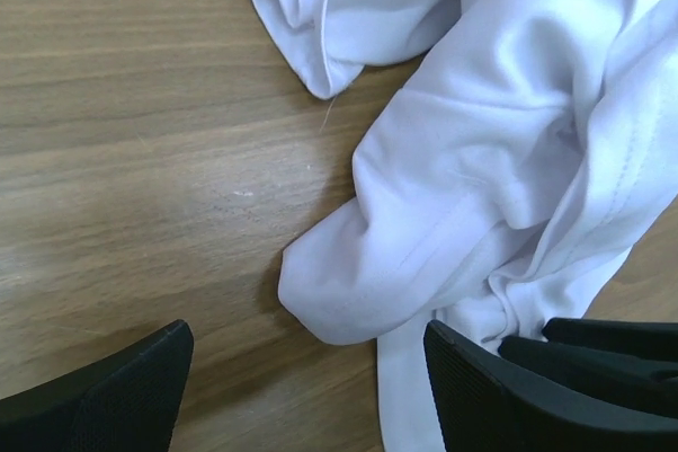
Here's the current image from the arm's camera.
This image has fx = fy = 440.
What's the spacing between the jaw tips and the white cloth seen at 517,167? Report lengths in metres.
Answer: The gap is 0.093 metres.
